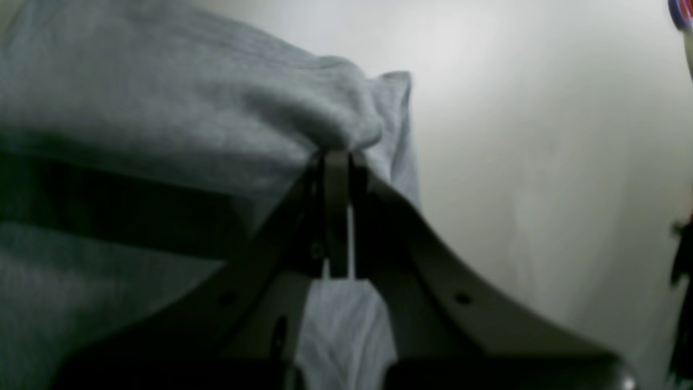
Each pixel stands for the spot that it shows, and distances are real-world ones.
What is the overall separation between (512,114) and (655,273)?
314 mm

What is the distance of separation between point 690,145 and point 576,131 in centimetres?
25.8

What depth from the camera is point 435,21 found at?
0.759 ft

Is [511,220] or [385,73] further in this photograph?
[511,220]

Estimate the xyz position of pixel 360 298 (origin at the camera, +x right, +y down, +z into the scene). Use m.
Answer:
(0.009, 0.073, 0.210)

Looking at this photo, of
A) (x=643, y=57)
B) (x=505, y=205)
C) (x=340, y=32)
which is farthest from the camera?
(x=643, y=57)

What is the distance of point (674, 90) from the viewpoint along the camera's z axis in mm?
383

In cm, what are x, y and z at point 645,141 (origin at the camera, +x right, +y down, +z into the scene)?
(36.4, -6.6, 35.8)

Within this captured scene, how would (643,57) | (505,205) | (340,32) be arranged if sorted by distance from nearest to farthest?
(340,32)
(505,205)
(643,57)

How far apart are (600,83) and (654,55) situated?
0.416 ft

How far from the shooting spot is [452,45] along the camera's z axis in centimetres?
23.9

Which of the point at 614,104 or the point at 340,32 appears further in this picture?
the point at 614,104

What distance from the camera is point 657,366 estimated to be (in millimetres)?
378

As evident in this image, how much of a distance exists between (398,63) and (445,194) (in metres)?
0.108

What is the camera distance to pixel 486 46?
0.829 feet

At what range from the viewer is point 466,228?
0.252m

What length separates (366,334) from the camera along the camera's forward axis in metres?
0.213

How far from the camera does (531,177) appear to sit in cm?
28.1

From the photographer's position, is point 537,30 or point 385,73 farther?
point 537,30

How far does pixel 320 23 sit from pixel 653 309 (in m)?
0.513

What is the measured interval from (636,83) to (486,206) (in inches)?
10.90

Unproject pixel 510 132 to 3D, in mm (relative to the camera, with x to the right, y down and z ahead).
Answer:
(148, -57, 268)

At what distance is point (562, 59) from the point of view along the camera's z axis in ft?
0.958
